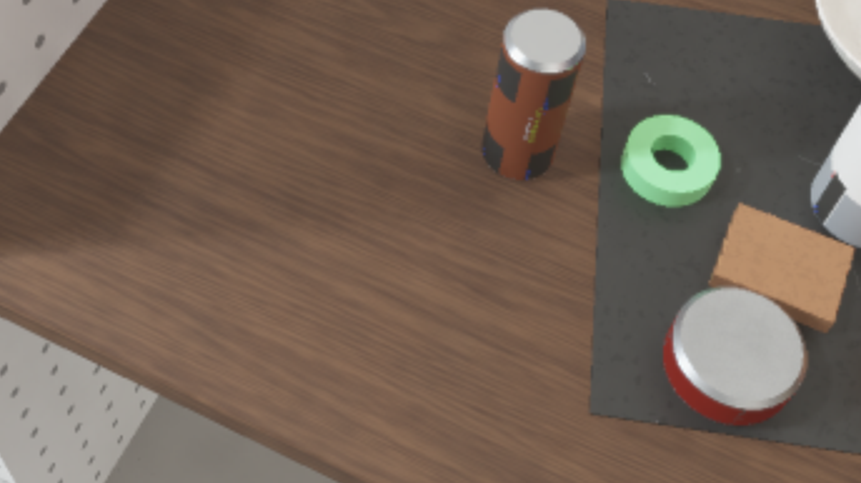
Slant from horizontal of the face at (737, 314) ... 0 deg
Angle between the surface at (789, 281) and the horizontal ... 0 deg
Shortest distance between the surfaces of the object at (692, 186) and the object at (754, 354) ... 0.081m
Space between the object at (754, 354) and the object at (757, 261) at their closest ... 0.010m
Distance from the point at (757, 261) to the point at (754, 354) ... 0.081m
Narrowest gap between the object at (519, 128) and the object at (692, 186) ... 0.049m
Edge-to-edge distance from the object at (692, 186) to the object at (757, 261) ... 0.024m
